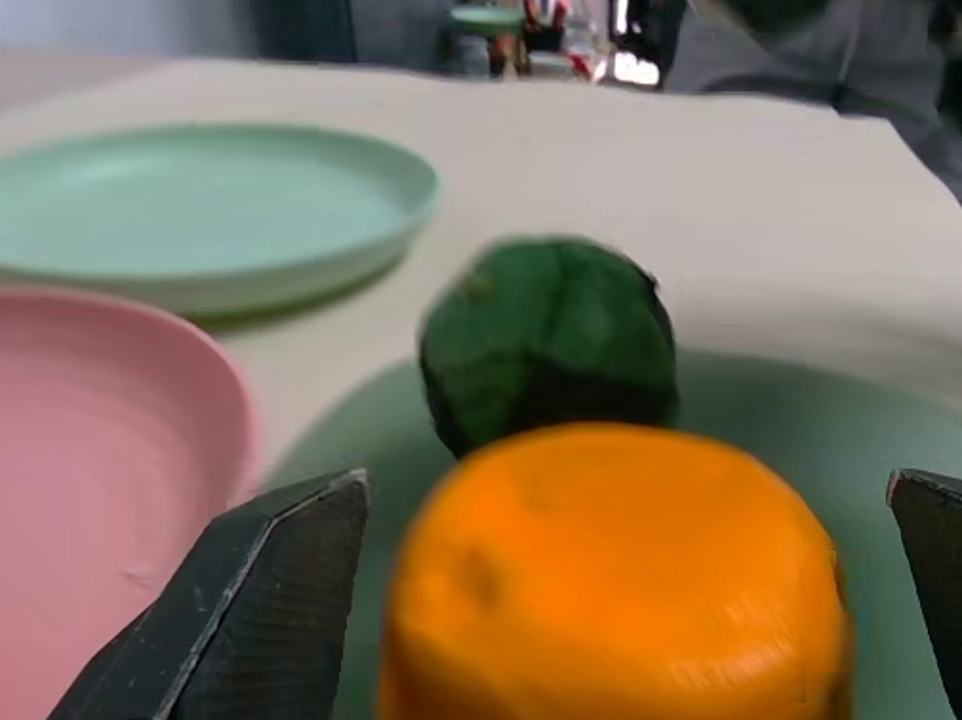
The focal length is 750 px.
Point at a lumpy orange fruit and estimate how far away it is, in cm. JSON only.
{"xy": [614, 661], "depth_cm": 7.3}
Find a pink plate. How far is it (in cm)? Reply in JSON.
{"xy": [107, 427], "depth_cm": 19.5}
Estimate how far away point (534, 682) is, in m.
0.07
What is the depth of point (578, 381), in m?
0.13
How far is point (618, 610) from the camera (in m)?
0.08
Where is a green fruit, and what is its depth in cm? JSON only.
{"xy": [551, 334], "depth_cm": 13.4}
